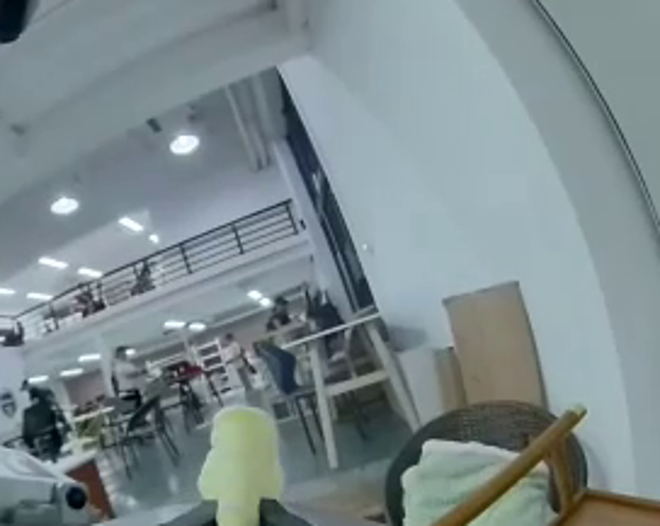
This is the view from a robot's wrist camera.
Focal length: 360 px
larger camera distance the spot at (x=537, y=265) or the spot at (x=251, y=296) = spot at (x=251, y=296)
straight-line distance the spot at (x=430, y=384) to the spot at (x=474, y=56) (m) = 1.5
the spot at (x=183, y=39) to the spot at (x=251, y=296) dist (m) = 2.8
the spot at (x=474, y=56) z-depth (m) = 0.9
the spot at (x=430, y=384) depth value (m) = 1.8
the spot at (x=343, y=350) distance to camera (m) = 2.1
